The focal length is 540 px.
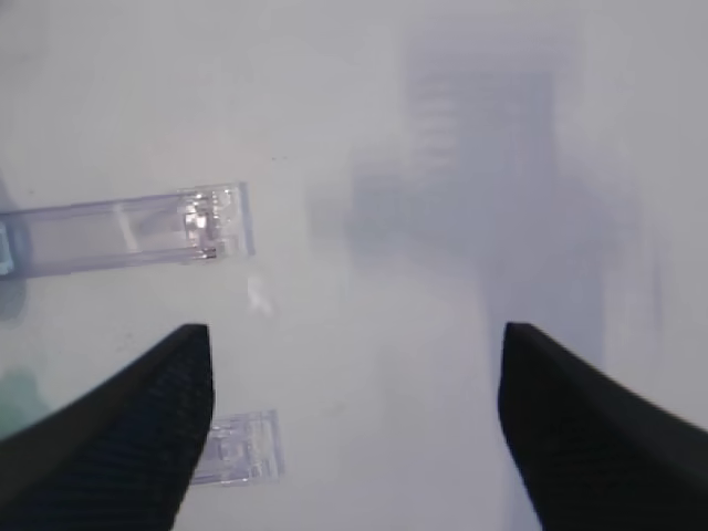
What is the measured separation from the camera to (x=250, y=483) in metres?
0.302

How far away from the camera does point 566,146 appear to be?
0.273 metres

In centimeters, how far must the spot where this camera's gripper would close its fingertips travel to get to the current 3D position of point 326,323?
16.5

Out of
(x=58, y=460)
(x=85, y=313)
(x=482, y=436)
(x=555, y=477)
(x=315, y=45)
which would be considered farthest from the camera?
(x=482, y=436)

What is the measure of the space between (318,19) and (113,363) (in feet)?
0.668

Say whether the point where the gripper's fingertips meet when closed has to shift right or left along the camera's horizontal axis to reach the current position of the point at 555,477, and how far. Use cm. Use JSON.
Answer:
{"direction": "right", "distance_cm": 3.5}

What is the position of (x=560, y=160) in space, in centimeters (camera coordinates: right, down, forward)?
(10.3, -4.4, 27.4)

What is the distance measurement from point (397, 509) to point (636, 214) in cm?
20.7

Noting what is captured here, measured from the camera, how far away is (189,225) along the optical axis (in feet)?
0.898

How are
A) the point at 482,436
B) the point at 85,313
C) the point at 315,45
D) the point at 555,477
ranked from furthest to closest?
1. the point at 482,436
2. the point at 85,313
3. the point at 315,45
4. the point at 555,477

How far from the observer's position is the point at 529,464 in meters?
0.105

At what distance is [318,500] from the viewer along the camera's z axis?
1.003 feet

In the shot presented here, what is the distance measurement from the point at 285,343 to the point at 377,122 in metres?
0.125

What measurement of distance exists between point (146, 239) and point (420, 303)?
0.145 m

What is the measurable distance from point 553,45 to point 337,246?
14.4 cm

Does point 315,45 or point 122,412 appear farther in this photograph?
point 315,45

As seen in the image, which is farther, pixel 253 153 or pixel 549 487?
pixel 253 153

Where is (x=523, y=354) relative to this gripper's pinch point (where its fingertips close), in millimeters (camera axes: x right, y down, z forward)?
(33, -4, -17)

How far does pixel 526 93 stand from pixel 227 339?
0.197m

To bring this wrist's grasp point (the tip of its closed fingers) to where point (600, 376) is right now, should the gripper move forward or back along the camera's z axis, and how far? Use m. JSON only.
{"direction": "back", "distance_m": 0.029}

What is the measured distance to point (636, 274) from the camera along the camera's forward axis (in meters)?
0.287

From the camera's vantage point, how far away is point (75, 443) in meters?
0.072

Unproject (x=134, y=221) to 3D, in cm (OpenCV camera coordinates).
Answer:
(-11.2, -1.4, 27.2)

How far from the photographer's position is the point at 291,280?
281 mm

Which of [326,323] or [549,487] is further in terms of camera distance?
[326,323]

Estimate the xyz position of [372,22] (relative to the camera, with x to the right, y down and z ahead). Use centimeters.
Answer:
(0.7, -10.8, 25.8)

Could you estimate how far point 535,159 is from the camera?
27.4 centimetres
